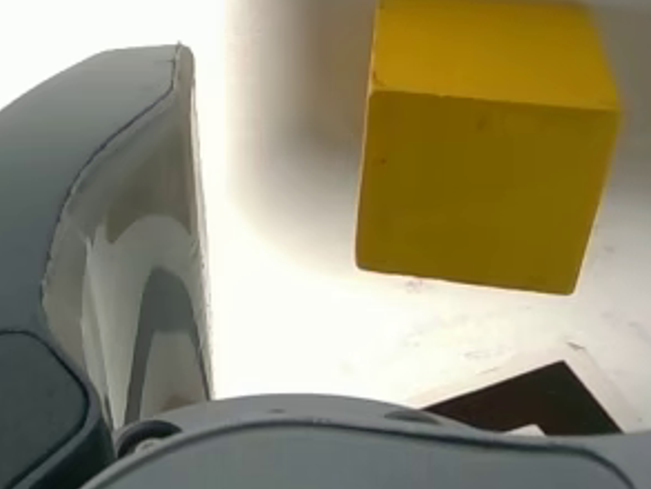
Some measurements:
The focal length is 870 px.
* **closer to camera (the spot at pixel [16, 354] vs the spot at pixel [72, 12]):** the spot at pixel [16, 354]
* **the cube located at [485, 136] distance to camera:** 149 millimetres
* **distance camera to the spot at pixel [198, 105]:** 198 millimetres
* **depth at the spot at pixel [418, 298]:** 230 millimetres
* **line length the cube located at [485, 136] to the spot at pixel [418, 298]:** 87 millimetres
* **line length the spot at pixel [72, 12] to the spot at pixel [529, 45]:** 97 millimetres
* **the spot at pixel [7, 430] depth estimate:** 66 millimetres
